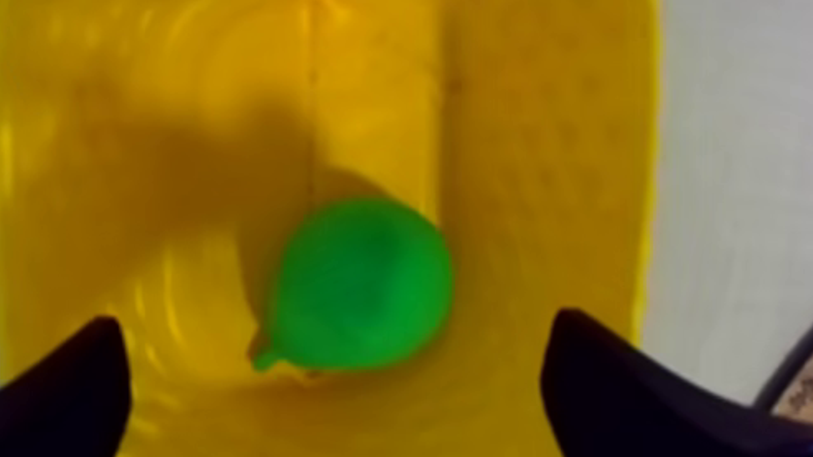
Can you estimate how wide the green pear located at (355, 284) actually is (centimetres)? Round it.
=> ~8 centimetres.
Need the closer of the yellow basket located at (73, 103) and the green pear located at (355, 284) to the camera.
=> The yellow basket.
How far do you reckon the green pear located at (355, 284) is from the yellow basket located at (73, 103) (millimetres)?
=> ~135 millimetres.
